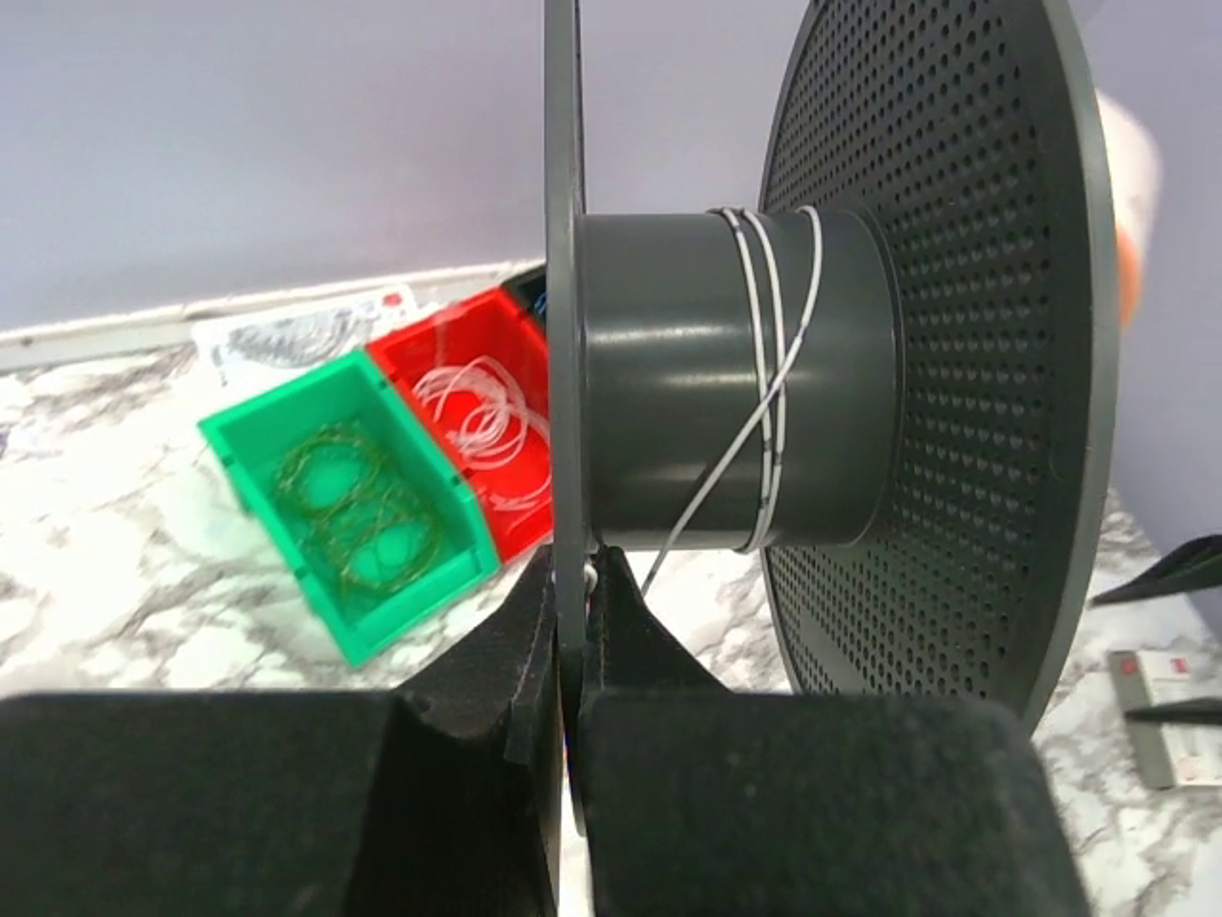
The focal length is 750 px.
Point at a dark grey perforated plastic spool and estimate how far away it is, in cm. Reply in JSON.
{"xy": [917, 383], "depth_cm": 13.9}
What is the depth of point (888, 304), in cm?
14.7
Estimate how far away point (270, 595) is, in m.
0.516
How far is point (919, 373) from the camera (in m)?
0.139
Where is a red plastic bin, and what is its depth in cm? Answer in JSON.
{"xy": [440, 344], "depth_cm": 57.6}
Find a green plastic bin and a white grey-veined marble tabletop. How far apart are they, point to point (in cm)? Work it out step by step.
Green plastic bin: pixel (287, 545), depth ≈ 45.7 cm
White grey-veined marble tabletop: pixel (115, 554), depth ≈ 50.2 cm
Gap across the image ≈ 13.8 cm
Depth gap = 50.2 - 45.7 = 4.5 cm
Total distance = sqrt(gap across the image^2 + depth gap^2) = sqrt(13.8^2 + 4.5^2) = 14.5 cm
